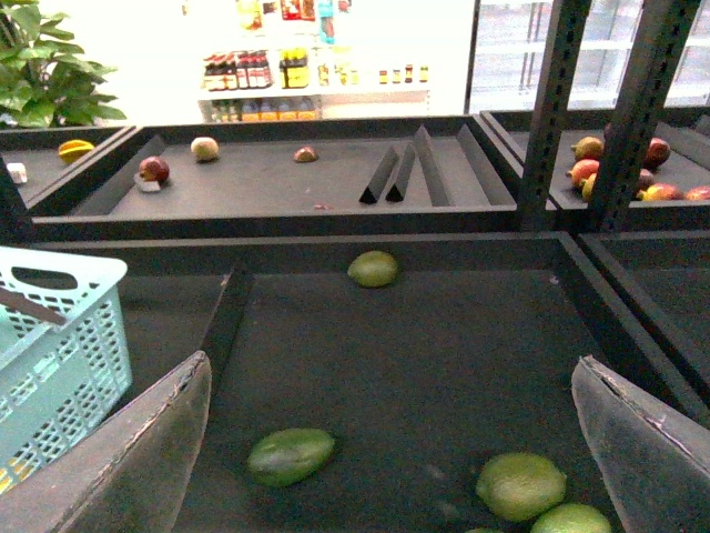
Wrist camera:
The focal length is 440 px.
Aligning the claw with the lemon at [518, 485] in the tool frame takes 0.154m to the right and 0.333m down.
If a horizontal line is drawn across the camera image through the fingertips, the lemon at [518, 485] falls below it.
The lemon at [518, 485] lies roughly 0.415m from the fingertips.
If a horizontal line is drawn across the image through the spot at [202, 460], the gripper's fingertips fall above it.
